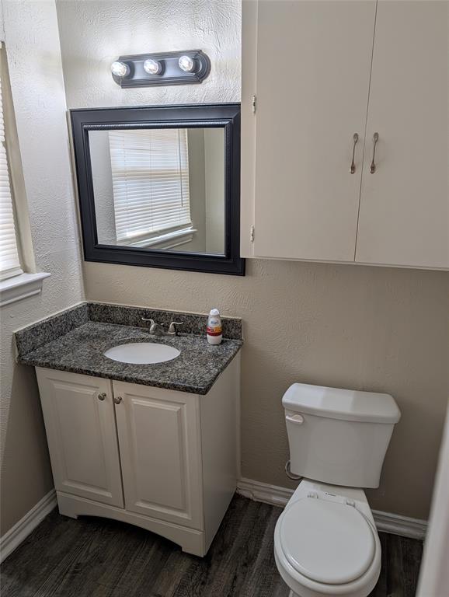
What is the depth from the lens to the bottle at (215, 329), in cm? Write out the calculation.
Edges: (214, 308), (214, 345)
Physical size parallel to the image plane ~ 16.9 cm
Size in pixels = 345 - 308 = 37 px
Focal length ~ 410 px
Distance from the camera = focal length * physical size / size in pixels = 410 * 16.9 / 37 = 187.3 cm
